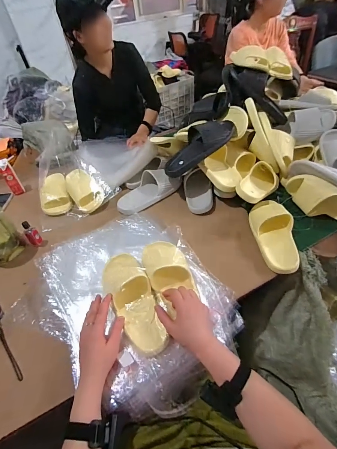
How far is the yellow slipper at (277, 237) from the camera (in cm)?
68.3
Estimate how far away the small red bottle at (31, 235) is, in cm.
73.0
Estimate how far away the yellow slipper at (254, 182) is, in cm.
80.5
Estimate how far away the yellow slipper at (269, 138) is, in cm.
83.7
